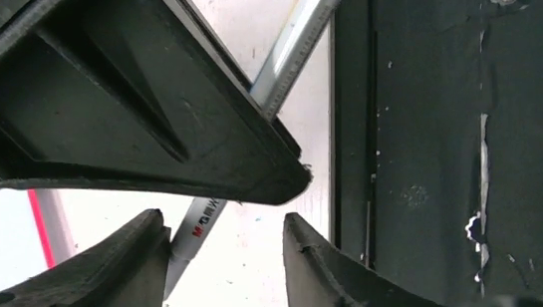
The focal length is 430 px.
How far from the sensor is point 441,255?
266mm

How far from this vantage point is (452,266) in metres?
0.263

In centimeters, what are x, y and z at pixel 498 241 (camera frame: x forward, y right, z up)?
(25.7, 13.1, -5.1)

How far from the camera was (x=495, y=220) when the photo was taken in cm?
25.8

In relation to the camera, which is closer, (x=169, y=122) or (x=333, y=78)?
(x=169, y=122)

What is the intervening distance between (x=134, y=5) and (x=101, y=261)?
0.187 ft

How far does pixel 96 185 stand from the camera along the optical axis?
0.112 meters

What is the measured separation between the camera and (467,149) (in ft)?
0.878

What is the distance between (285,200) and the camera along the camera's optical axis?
0.410 feet

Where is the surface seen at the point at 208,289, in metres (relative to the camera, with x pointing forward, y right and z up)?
(0.316, -0.047, -0.102)

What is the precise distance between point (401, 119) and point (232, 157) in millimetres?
192

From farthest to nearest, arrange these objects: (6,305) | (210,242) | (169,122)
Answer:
1. (210,242)
2. (169,122)
3. (6,305)

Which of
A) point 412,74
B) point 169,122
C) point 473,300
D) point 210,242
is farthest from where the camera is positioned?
point 210,242

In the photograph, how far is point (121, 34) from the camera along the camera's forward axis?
9.8 centimetres

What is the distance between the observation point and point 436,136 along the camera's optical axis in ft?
0.900

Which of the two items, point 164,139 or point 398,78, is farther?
point 398,78

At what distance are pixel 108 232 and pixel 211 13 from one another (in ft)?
0.652

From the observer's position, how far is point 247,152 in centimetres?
11.6

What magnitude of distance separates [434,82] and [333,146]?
2.91 inches

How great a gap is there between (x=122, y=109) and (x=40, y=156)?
0.026 meters

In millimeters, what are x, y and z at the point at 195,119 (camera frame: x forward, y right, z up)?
(110, -20, 9)

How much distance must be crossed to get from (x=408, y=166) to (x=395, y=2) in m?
0.108

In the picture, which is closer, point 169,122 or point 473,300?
point 169,122
